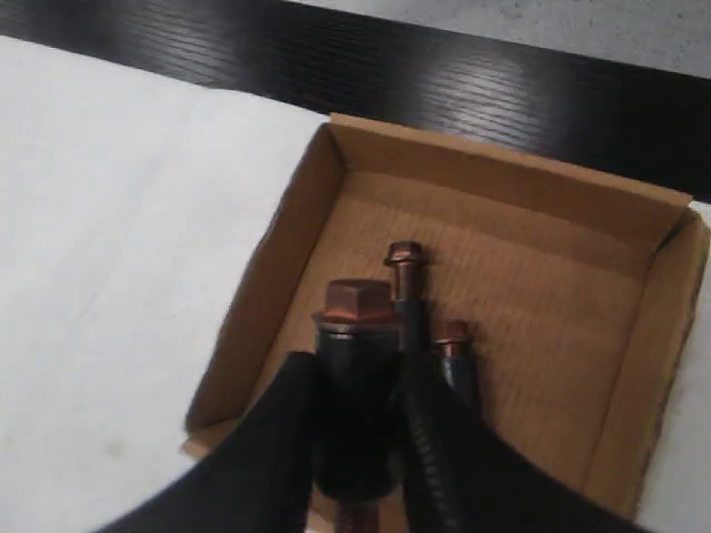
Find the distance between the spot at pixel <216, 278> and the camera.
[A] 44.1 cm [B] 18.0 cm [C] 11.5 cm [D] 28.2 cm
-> D
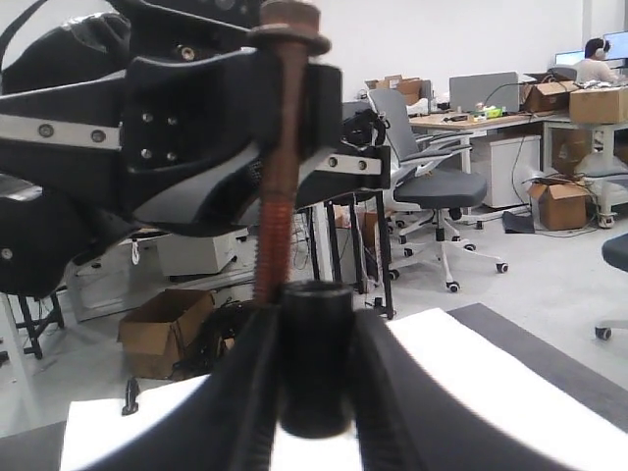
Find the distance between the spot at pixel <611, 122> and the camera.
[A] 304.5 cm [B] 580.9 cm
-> A
